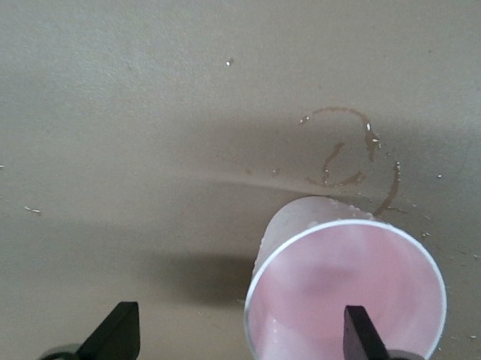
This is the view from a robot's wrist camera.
Relative to my gripper, is the pink cup at (x=328, y=258) on the left or the right?
=> right
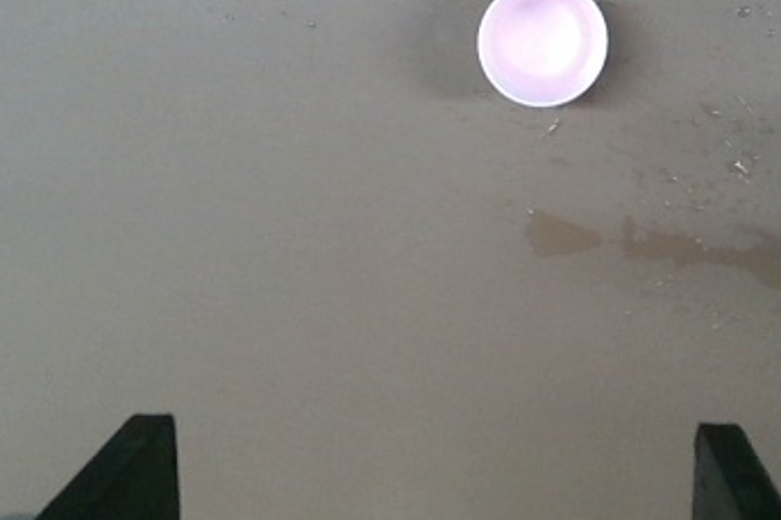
Relative to my gripper, is the pink cup at (x=543, y=32) on the left or the right?
=> right
